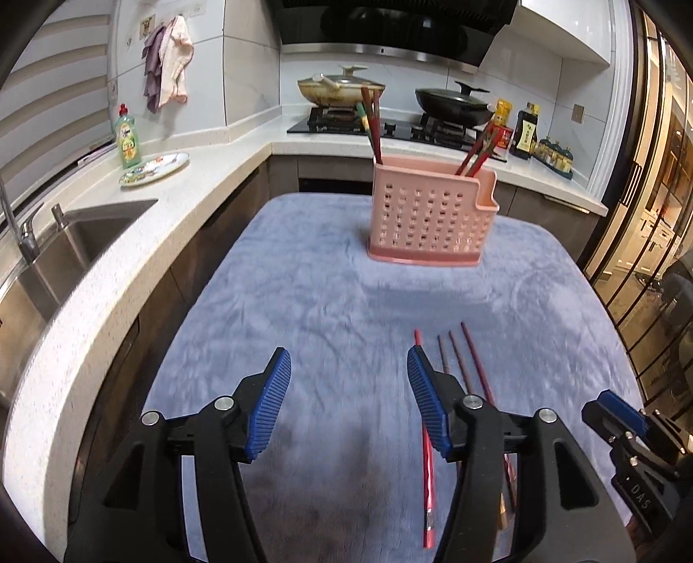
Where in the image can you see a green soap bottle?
[128,139]

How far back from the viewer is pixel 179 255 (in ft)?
1.185

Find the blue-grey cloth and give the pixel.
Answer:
(329, 303)

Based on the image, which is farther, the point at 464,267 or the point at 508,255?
the point at 508,255

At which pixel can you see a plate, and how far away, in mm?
(154, 169), 508 mm

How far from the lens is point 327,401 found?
23.5 cm

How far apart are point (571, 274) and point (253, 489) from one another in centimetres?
60.9

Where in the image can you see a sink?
[65, 247]

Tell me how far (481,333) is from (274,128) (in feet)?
2.946

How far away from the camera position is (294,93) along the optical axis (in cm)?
102.5

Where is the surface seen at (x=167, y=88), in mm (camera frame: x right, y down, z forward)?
(-508, -546, 471)

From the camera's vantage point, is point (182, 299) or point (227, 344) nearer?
point (227, 344)

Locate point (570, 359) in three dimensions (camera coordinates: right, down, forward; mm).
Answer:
(306, 107, 258)

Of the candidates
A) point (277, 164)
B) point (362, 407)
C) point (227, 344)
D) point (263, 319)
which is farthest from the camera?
point (277, 164)

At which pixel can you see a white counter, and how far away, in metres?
(143, 243), 0.293 metres

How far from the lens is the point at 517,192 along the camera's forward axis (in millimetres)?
727

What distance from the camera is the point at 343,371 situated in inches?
10.26

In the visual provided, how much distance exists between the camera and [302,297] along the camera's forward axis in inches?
13.11

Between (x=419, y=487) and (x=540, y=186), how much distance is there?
92.1 centimetres

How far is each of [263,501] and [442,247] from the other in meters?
0.379

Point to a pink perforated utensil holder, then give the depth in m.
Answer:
(431, 215), 0.334 m

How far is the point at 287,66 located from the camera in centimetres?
92.3

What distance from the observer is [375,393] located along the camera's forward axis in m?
0.244
